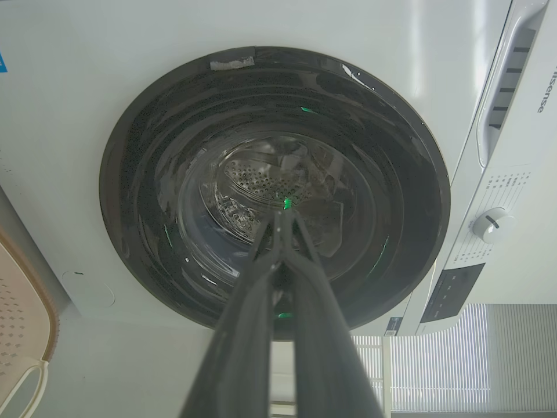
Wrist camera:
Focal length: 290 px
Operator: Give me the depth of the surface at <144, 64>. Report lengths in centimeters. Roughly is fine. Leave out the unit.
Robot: 33
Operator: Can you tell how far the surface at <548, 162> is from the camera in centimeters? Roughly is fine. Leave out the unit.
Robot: 41
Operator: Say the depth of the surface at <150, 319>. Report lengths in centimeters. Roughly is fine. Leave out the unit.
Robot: 64
